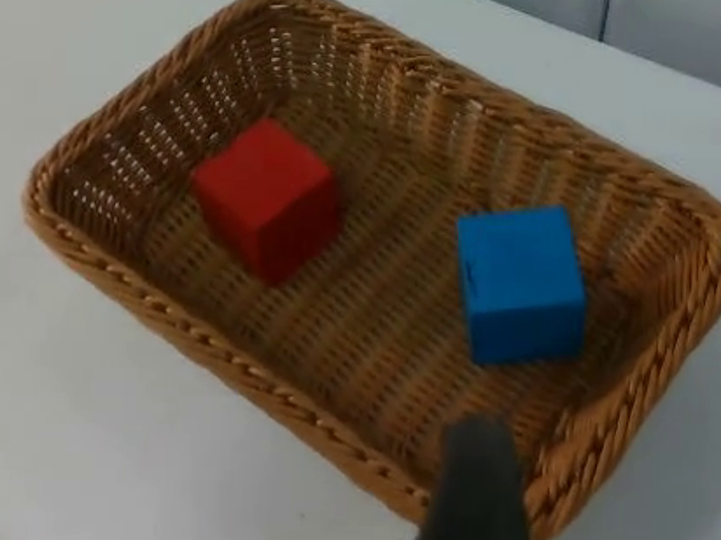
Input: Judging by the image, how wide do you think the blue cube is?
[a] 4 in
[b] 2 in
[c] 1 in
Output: b
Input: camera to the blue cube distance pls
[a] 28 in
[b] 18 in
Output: b
